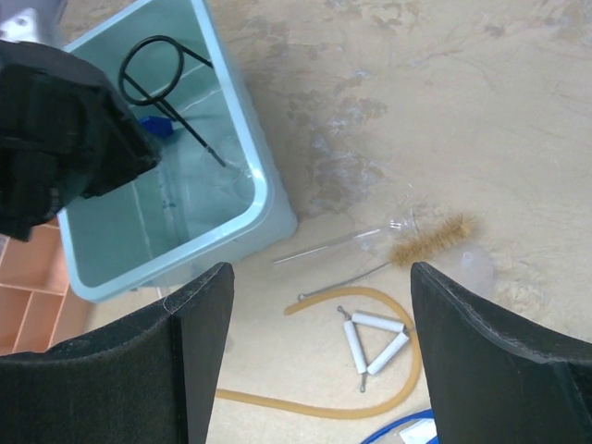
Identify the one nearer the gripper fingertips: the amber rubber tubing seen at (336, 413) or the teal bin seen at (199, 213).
amber rubber tubing
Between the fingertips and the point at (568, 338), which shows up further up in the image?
the fingertips
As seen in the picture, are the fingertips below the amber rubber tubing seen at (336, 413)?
no
